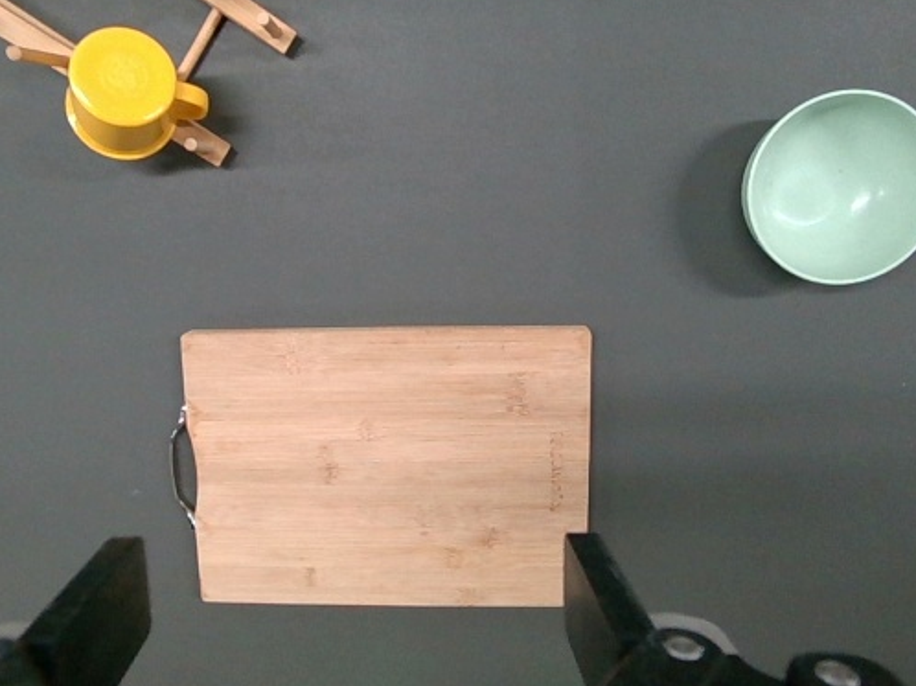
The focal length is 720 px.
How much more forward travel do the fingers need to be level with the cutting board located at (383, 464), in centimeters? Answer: 41.6
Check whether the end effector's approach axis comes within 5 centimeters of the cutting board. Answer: No.
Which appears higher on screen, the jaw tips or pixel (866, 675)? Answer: The jaw tips.
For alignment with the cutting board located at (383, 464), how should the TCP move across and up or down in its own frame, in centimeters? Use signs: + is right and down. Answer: -0.6, 10.0
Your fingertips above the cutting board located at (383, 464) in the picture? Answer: No.
